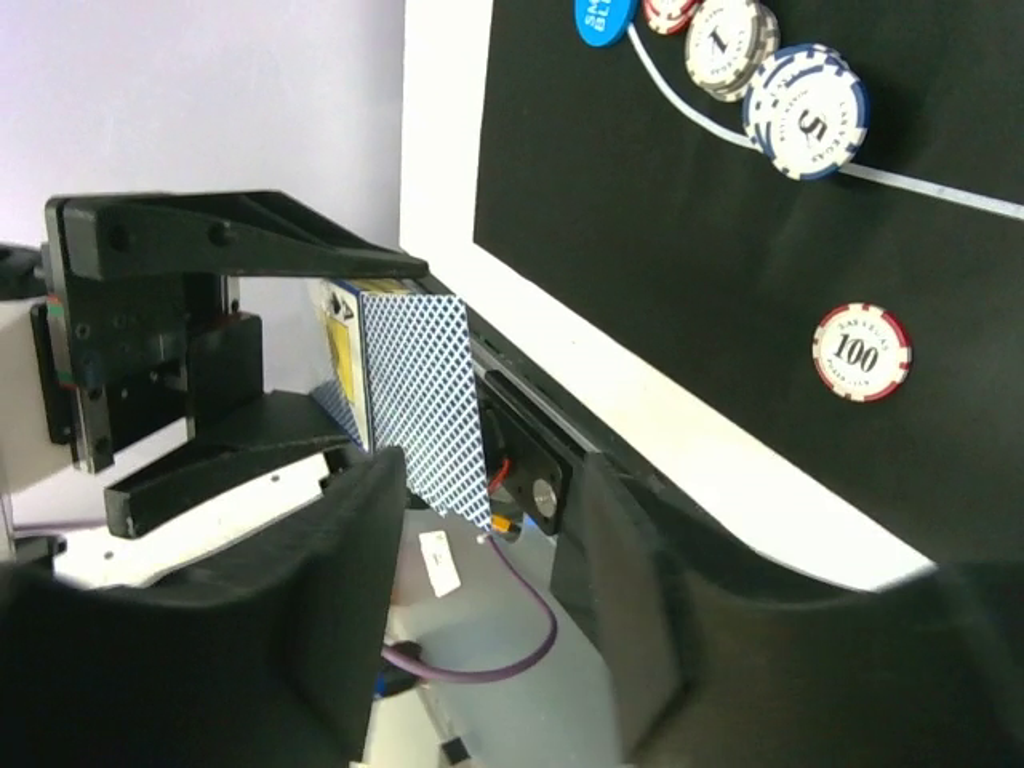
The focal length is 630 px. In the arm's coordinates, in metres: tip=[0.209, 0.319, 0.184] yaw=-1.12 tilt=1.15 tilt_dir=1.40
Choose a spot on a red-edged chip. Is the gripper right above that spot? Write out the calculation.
Red-edged chip: pixel (861, 351)
Where the gripper would land: (925, 361)
Gap right in the image: about -0.023 m
Gap up in the image: about -0.001 m
Image right, in the arm's axes = (cos(yaw), sin(yaw)) = (cos(-1.12), sin(-1.12)) = (0.436, -0.900)
Image up, in the arm's axes = (-sin(yaw), cos(yaw)) = (0.900, 0.436)
Move = gap right * image right + gap up * image up = -0.023 * (0.436, -0.900) + (-0.001) * (0.900, 0.436) = (-0.011, 0.020) m
Goal = tip + move = (0.209, 0.319) + (-0.011, 0.020) = (0.198, 0.339) m
Length of the move = sqrt((-0.011)^2 + 0.020^2) = 0.023 m
Lined up (within 0.02 m)? 0.023 >= 0.02, so no
